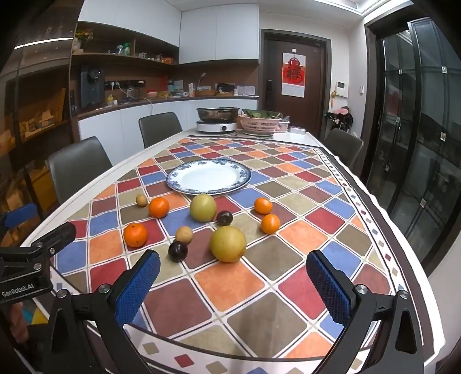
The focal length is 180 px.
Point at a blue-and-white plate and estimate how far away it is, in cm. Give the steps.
Location: (215, 175)
Edges: (166, 180), (250, 173)
Apparent size = sqrt((250 - 166)^2 + (180 - 173)^2) = 84 px
Actual size ≈ 21.5 cm
Distance = focal length * actual size / apparent size = 180 * 21.5 / 84 = 46.1 cm
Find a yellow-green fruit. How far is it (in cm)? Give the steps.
Location: (228, 242)
Edges: (228, 225), (228, 262)
Apparent size = 262 - 225 = 37 px
Actual size ≈ 4.7 cm
Distance = focal length * actual size / apparent size = 180 * 4.7 / 37 = 22.9 cm
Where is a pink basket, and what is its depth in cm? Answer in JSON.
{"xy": [256, 125], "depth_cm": 87.2}
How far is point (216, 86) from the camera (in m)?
2.017
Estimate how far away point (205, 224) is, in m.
0.304
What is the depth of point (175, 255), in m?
0.220
